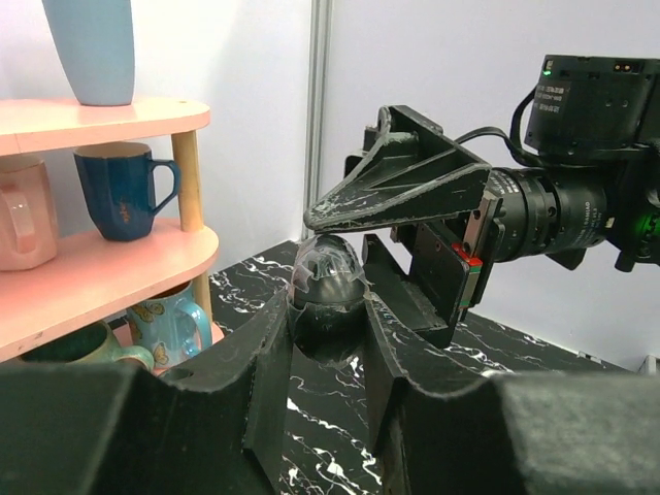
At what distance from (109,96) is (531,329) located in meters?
0.745

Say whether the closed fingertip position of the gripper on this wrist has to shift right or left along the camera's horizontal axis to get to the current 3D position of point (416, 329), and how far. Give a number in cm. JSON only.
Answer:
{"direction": "right", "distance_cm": 4.6}

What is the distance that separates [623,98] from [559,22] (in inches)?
20.66

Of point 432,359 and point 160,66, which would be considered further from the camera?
point 160,66

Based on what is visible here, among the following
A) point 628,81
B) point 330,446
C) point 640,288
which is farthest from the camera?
point 640,288

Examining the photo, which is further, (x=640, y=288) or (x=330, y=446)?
(x=640, y=288)

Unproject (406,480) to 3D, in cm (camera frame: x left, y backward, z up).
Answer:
(-1.1, -6.0, -3.5)

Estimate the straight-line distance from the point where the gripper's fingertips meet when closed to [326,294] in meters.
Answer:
0.030

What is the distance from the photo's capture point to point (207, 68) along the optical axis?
2.185ft

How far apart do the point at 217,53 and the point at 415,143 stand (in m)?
0.585

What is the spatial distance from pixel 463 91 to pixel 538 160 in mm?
536

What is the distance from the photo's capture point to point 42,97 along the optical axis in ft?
1.603

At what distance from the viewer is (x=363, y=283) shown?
0.424 ft

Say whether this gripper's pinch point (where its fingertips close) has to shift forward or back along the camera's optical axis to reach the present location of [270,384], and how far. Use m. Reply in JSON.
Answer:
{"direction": "back", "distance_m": 0.083}

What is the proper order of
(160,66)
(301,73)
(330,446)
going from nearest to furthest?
1. (330,446)
2. (160,66)
3. (301,73)

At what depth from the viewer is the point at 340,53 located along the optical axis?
0.829m

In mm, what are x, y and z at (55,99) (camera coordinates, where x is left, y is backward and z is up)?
(314, -451, 172)

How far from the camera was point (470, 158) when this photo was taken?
0.176 meters

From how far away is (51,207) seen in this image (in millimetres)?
426

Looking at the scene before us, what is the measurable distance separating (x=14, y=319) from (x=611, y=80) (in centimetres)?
48.0

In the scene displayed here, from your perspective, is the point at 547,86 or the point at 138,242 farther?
the point at 138,242

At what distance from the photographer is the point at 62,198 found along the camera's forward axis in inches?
21.39

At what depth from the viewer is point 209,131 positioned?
71.0cm

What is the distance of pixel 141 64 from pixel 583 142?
1.930ft

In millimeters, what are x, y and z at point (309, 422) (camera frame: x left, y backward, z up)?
(28, -515, -220)

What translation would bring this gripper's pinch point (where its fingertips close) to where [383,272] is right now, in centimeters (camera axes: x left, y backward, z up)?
(-3.4, -9.9, 0.6)

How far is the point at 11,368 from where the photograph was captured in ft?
0.114
